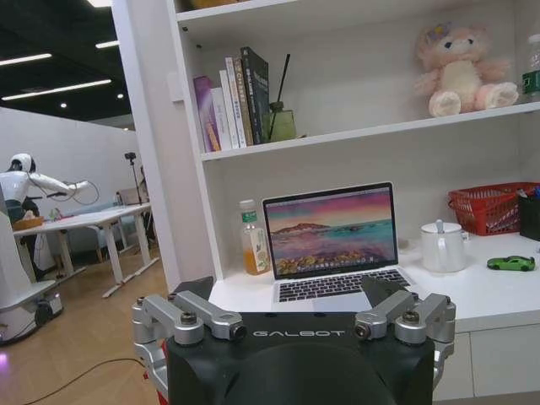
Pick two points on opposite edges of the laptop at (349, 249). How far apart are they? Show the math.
True size ≈ 29.7 cm
Opposite edges: (272, 260), (396, 243)
Size in the image = √((396 − 272)² + (260 − 243)²) = 125 px
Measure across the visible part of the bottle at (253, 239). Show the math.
True size ≈ 20.2 cm
Opposite edges: (249, 200), (258, 274)
Size in the image = √((258 − 249)² + (274 − 200)²) = 75 px
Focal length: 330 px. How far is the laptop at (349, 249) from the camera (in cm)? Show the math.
Depth = focal length × true size ÷ size in the image = 330 × 29.7 ÷ 125 = 78.4 cm
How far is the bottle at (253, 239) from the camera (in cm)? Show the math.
Depth = focal length × true size ÷ size in the image = 330 × 20.2 ÷ 75 = 88.9 cm
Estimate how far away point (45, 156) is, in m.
4.170
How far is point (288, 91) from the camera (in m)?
1.057
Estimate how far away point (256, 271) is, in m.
0.902
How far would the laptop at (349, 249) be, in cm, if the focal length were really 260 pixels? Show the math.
Depth = focal length × true size ÷ size in the image = 260 × 29.7 ÷ 125 = 61.8 cm
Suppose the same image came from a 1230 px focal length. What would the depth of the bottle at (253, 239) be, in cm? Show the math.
Depth = focal length × true size ÷ size in the image = 1230 × 20.2 ÷ 75 = 331.3 cm
